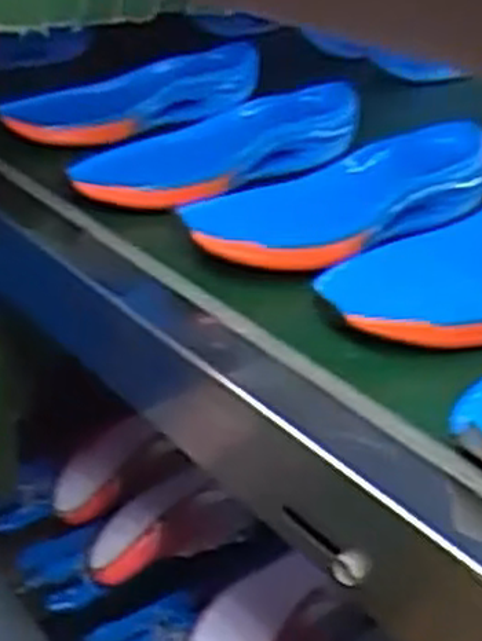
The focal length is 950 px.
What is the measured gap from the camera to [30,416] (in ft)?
3.23

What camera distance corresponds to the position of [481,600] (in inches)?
26.08

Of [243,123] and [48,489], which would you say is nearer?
[243,123]

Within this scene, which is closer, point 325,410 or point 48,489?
point 325,410

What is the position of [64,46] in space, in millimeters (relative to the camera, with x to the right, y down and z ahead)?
(-182, -280, 986)

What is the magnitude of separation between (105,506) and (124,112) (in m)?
0.43

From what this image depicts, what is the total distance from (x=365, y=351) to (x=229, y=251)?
0.12m

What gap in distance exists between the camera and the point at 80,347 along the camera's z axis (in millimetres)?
675

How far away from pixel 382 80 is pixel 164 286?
407 millimetres

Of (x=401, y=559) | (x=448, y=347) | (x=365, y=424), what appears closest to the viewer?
(x=365, y=424)

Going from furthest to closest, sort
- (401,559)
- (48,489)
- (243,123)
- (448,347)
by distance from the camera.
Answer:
(48,489)
(243,123)
(401,559)
(448,347)

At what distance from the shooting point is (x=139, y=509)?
3.101 ft

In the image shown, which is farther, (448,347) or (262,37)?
(262,37)

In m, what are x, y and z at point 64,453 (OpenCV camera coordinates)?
(-0.190, 0.143, 1.007)

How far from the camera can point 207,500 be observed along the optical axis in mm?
933

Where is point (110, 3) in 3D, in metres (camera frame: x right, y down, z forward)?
(-0.110, -0.265, 0.815)

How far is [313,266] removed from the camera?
0.61m

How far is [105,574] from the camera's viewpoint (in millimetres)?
880

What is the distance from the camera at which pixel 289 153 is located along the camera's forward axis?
0.77 metres

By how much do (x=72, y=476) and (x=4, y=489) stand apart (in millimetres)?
74

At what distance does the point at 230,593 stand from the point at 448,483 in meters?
0.43

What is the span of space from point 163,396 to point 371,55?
0.46 metres

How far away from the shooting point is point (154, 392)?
2.121 ft
